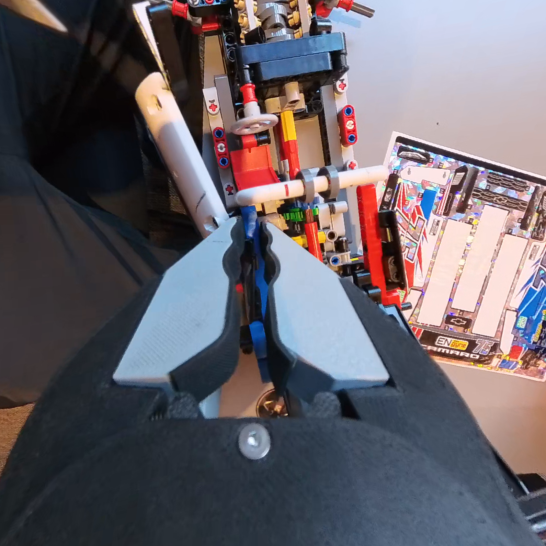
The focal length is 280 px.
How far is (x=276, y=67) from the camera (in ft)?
0.41

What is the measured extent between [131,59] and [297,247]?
0.36 metres

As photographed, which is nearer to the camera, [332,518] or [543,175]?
[332,518]

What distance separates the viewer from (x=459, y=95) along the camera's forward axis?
0.643 feet

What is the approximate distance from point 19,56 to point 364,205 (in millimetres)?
363

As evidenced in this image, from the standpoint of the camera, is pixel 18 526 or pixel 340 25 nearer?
pixel 18 526

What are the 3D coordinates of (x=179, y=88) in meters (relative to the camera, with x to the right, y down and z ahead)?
(-0.046, -0.091, 0.125)

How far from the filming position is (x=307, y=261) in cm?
10.6

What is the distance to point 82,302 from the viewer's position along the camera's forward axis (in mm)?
289

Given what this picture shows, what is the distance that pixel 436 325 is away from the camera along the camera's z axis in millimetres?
237

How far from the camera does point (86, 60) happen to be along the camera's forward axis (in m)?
0.28

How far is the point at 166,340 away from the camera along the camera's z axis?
0.237 ft

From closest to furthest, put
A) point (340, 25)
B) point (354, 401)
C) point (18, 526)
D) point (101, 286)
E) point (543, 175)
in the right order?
point (18, 526)
point (354, 401)
point (340, 25)
point (543, 175)
point (101, 286)

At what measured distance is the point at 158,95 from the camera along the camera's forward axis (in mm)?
123

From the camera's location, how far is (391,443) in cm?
5.4

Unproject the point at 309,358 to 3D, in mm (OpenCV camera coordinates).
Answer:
(9, 21, 71)

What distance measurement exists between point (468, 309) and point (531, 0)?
222 millimetres

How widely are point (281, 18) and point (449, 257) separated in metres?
0.20

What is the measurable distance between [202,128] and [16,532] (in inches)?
7.76

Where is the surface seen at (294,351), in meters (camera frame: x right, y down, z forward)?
(0.005, 0.019, 0.072)

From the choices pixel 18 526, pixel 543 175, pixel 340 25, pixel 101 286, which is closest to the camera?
pixel 18 526

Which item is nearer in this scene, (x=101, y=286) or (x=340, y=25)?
(x=340, y=25)

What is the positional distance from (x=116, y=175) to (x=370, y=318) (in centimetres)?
41.5
